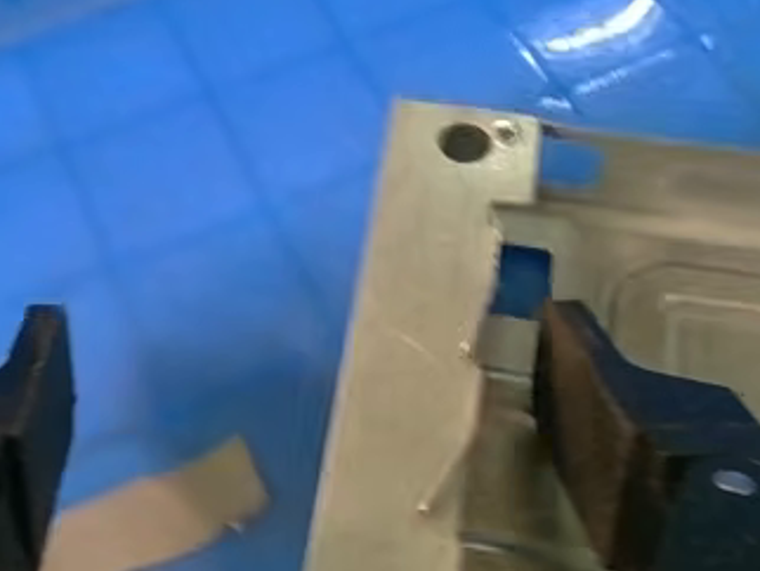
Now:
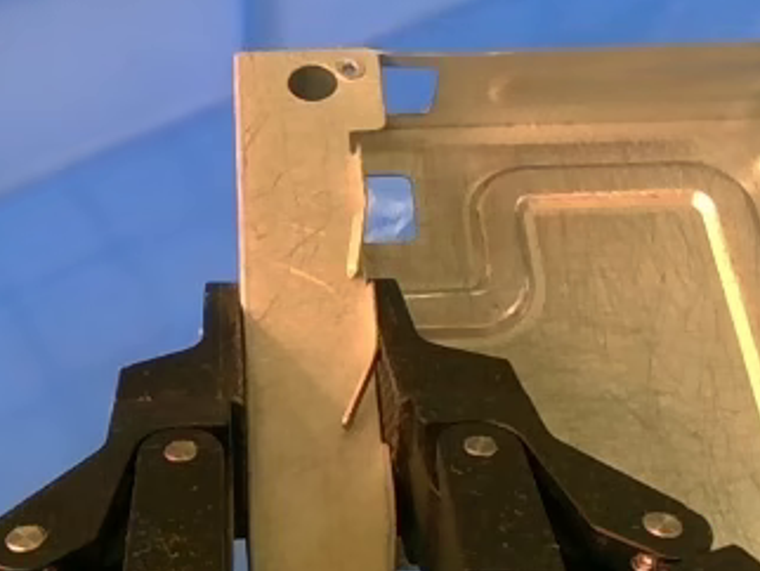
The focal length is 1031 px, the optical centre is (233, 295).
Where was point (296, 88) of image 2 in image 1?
moved
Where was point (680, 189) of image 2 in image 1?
moved
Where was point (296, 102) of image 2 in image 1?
moved
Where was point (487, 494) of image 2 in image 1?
on the gripper
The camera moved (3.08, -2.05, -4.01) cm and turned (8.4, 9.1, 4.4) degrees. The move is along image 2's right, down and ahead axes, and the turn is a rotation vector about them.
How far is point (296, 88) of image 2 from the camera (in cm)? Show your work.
Match in image 1: it moved, so can't triangulate
Depth by eye ≈ 18.3 cm
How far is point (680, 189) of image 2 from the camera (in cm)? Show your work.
Match in image 1: it moved, so can't triangulate
Depth by eye ≈ 19.2 cm
